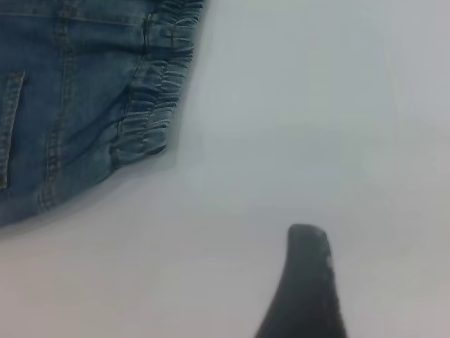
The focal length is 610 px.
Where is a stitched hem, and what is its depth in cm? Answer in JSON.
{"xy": [168, 32], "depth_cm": 51.1}
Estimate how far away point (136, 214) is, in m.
0.44
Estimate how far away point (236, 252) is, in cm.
41.5
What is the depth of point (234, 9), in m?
0.53
